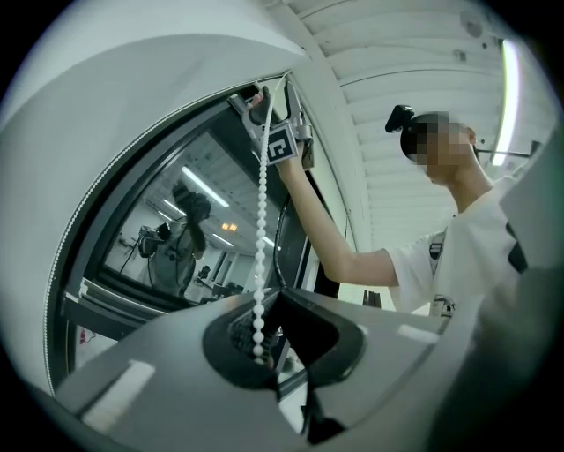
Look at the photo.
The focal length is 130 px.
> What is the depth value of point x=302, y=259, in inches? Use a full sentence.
The distance from the camera to point x=302, y=259 is 28.8 inches.
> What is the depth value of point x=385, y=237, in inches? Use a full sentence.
The distance from the camera to point x=385, y=237 is 91.4 inches.
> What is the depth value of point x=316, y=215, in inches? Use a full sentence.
The distance from the camera to point x=316, y=215 is 10.6 inches.
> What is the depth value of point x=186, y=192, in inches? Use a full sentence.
The distance from the camera to point x=186, y=192 is 11.7 inches.
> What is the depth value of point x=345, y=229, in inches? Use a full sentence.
The distance from the camera to point x=345, y=229 is 59.5 inches.
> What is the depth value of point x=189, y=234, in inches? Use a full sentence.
The distance from the camera to point x=189, y=234 is 12.0 inches.
